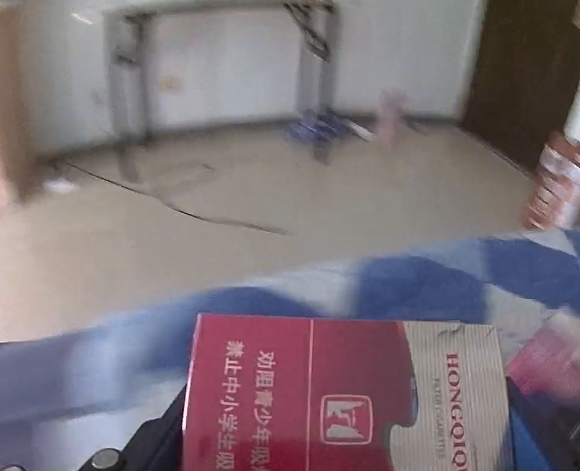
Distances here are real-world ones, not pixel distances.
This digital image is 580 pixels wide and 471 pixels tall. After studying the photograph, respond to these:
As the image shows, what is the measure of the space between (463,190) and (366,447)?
1886 mm

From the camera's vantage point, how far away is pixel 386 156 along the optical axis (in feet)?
6.522

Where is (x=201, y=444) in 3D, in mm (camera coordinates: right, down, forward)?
(-25, 53, 86)

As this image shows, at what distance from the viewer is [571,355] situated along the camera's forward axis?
0.682ft

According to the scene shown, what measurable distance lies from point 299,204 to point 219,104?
36.26 inches

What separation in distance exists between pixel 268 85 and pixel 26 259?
1546mm

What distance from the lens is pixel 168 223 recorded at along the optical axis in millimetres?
1422

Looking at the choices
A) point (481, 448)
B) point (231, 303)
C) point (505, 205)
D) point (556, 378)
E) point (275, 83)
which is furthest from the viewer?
point (275, 83)

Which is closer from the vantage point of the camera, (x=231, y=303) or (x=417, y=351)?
(x=417, y=351)

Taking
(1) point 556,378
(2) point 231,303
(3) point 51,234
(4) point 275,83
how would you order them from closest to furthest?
(1) point 556,378, (2) point 231,303, (3) point 51,234, (4) point 275,83

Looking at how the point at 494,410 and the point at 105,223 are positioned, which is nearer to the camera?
the point at 494,410

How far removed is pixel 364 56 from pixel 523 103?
99.5cm

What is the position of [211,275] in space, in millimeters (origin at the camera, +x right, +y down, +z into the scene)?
(-256, 124, 1205)

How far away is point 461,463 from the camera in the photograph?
76 mm

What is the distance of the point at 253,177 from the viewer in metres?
1.726

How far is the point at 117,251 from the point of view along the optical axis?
1.290m

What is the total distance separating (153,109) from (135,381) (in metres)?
1.983

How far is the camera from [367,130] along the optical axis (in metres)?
2.177

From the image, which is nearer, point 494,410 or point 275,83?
point 494,410

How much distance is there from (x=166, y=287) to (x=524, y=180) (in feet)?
6.503

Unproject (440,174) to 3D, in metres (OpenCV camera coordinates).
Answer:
(0.777, -0.336, 1.864)

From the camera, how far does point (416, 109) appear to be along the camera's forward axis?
2432 mm

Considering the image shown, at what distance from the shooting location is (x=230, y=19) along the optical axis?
177.7 centimetres
